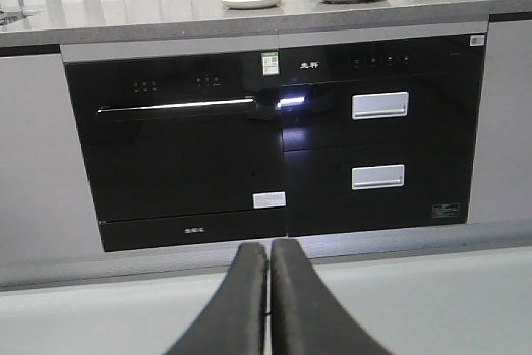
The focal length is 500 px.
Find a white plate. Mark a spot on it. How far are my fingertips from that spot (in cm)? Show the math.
Where the fingertips would meet: pixel (266, 274), depth: about 12.0 cm
White plate: pixel (253, 0), depth: about 148.2 cm
Forward = object depth - fingertip depth = 148.2 - 12.0 = 136.2 cm
Right of the fingertips: about -3.3 cm
Down from the fingertips: about -46.4 cm
Total distance = sqrt(forward^2 + right^2 + down^2) = sqrt(136.2^2 + (-3.3)^2 + (-46.4)^2) = 143.9 cm
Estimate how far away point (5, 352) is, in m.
1.389
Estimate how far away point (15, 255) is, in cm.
160.1
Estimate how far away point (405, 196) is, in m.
1.617
